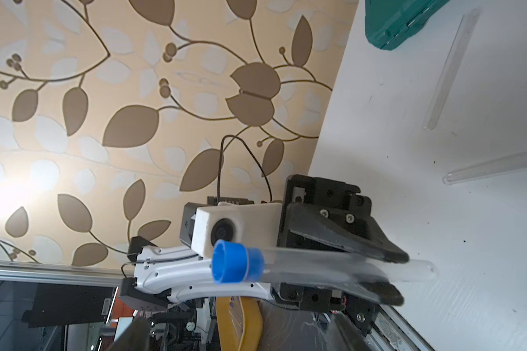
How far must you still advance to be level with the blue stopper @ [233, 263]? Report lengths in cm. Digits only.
2.3
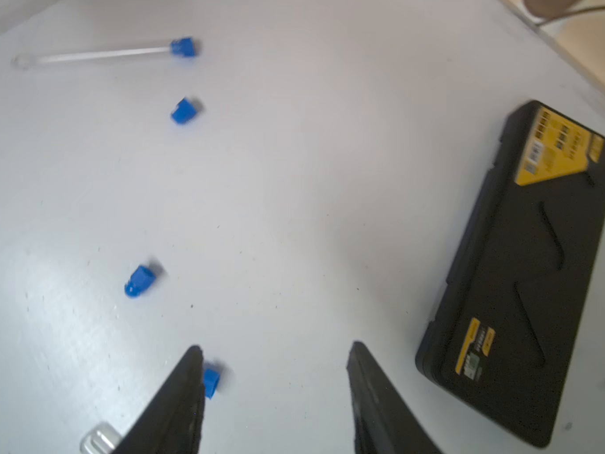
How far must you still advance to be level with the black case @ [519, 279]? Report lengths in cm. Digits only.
12.3
